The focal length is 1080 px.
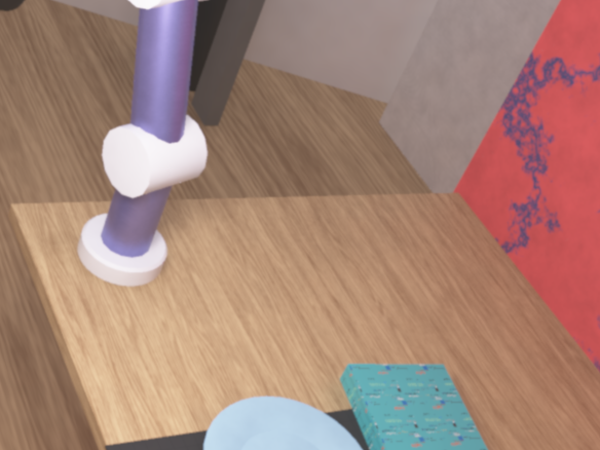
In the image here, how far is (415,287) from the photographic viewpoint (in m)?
1.789

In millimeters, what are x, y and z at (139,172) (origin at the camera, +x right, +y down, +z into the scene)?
(-212, -70, 1427)

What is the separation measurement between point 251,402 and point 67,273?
0.323m

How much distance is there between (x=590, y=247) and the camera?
179.7cm

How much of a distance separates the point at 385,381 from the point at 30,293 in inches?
44.34

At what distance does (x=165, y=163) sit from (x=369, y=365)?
0.411m

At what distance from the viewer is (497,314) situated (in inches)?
71.31

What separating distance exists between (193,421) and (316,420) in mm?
170

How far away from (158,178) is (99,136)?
5.106ft

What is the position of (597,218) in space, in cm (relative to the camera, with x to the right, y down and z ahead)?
(48.8, -1.1, 178.2)

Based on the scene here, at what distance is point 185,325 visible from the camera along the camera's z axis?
153.0 cm

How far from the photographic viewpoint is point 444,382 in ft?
5.175

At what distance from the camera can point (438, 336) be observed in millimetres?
1711

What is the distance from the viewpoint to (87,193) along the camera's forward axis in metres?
2.732

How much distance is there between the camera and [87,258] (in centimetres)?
153.4

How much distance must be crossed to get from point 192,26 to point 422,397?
1.989 ft

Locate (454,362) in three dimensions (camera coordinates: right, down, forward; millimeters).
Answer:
(239, 212, 1677)

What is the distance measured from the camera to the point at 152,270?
1.549 m
